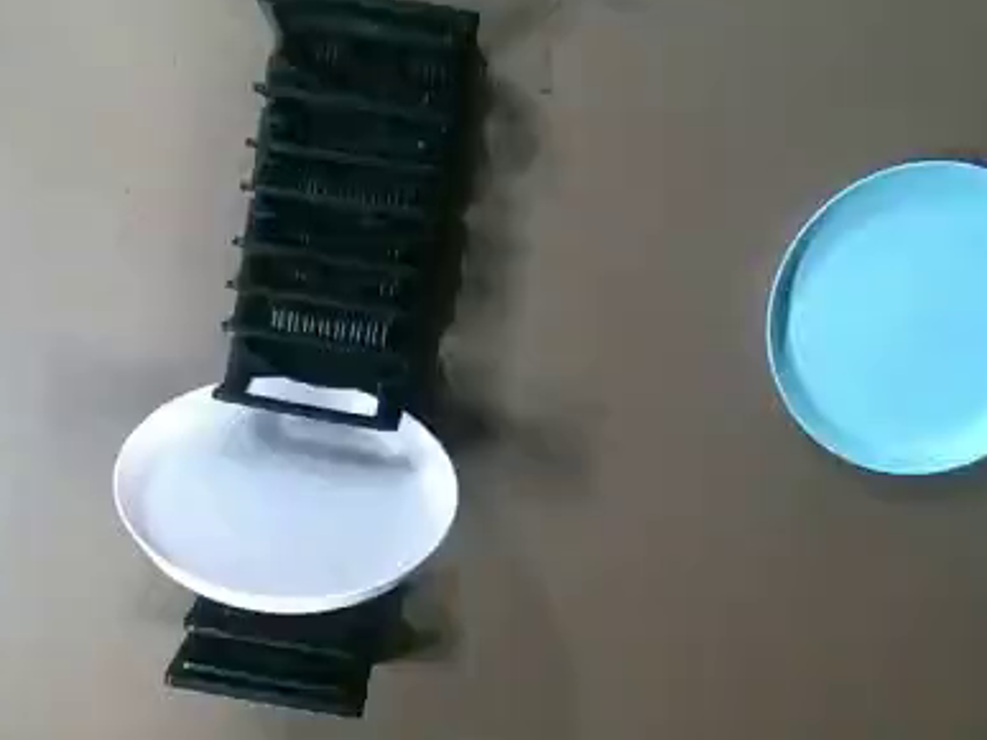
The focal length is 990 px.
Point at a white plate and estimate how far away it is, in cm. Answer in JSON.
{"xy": [269, 511], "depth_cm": 55.0}
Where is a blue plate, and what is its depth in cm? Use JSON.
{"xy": [924, 299], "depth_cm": 59.4}
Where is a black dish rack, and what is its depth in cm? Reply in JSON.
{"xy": [363, 146], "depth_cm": 55.9}
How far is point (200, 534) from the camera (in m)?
0.518
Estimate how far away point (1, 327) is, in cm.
62.6
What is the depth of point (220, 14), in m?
0.585
